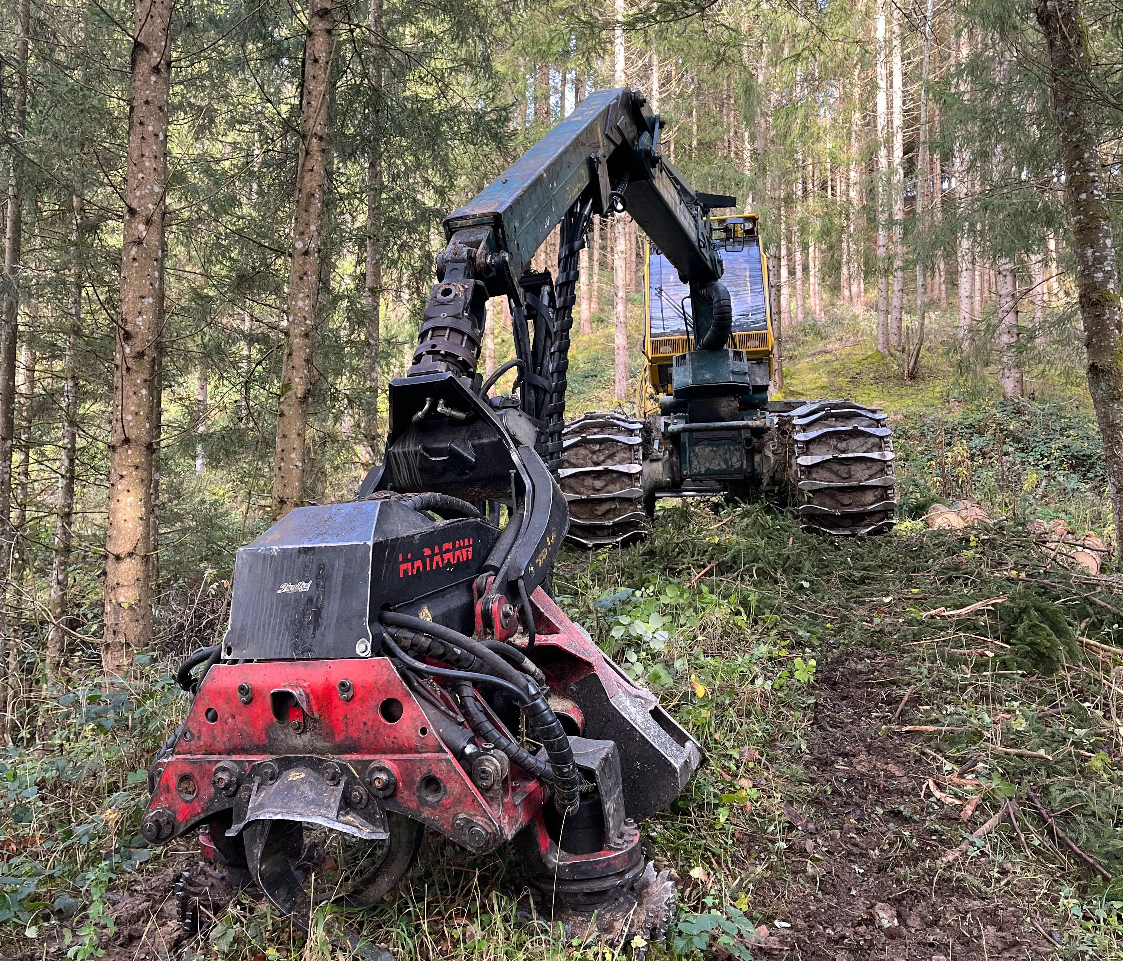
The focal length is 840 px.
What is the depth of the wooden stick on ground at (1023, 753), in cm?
396.1
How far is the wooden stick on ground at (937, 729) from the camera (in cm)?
431.2
